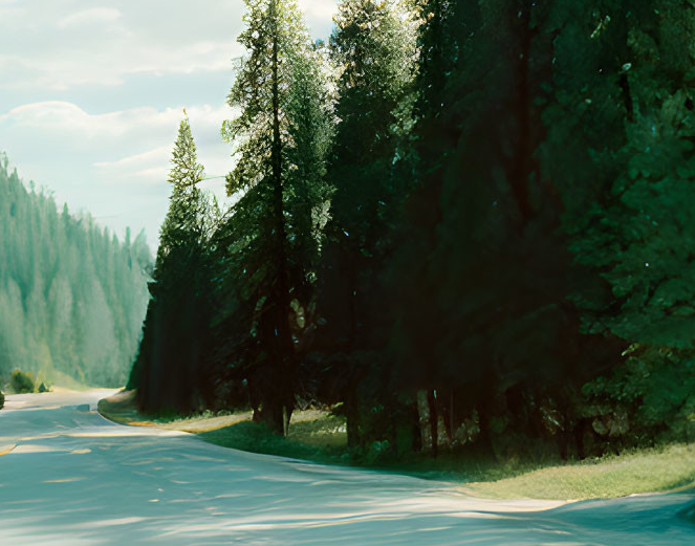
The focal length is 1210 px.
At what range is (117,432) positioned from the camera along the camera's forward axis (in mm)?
55799

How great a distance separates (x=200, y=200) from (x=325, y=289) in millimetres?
38083

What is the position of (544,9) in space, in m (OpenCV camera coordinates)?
(5.35, -7.12, 32.71)

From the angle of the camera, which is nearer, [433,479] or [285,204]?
[433,479]

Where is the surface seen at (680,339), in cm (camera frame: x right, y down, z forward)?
(485, 96, 1745)

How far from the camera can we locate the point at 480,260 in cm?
3231

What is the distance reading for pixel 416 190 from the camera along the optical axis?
3578 cm

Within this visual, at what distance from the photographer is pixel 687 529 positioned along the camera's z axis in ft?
57.0

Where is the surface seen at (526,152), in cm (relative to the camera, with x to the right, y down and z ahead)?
(486, -325, 3264)

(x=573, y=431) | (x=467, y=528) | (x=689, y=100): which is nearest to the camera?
(x=467, y=528)

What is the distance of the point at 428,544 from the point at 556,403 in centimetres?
1750

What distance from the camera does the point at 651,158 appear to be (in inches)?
722

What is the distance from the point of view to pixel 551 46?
32.6 meters

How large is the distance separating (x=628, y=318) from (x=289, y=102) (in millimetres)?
29916

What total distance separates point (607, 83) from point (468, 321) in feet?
23.8

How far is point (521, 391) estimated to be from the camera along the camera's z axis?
33314mm

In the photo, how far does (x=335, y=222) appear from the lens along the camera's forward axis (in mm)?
42514

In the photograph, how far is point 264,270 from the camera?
154 feet

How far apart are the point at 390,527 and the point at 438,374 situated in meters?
16.4

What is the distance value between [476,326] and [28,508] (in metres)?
14.9

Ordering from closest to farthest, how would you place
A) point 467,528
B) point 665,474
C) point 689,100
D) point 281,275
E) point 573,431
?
1. point 467,528
2. point 689,100
3. point 665,474
4. point 573,431
5. point 281,275

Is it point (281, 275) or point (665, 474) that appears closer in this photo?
point (665, 474)
